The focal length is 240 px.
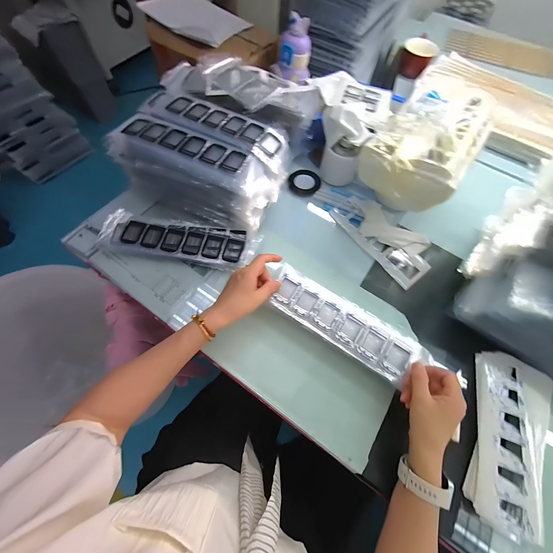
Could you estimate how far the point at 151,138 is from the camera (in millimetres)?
442

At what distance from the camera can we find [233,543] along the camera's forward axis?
22.7cm

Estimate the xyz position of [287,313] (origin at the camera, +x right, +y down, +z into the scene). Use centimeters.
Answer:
(1.8, 6.1, 40.5)

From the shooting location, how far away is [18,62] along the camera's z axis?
4.368 feet

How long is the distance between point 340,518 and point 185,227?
620 mm

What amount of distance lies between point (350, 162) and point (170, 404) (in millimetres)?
860

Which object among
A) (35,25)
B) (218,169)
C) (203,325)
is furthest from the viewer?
(35,25)

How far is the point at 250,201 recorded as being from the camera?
0.434 meters

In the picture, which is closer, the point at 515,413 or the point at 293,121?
the point at 515,413

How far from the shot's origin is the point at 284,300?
16.31 inches

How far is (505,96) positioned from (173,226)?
982 mm

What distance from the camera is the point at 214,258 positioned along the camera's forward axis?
1.549 ft

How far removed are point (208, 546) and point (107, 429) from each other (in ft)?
0.588

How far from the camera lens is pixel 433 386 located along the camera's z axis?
355mm

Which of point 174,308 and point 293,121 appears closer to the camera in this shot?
point 174,308

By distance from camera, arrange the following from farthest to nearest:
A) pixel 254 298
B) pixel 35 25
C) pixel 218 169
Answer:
pixel 35 25
pixel 218 169
pixel 254 298

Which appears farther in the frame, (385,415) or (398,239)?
(398,239)

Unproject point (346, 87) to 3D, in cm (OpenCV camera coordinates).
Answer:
(17.6, -47.8, 61.3)

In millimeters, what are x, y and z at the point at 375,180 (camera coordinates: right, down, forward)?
(192, -186, 470)

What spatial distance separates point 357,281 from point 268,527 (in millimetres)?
384

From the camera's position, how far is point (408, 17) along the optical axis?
934mm

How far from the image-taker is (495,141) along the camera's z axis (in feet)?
2.024

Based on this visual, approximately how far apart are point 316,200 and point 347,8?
1.818ft
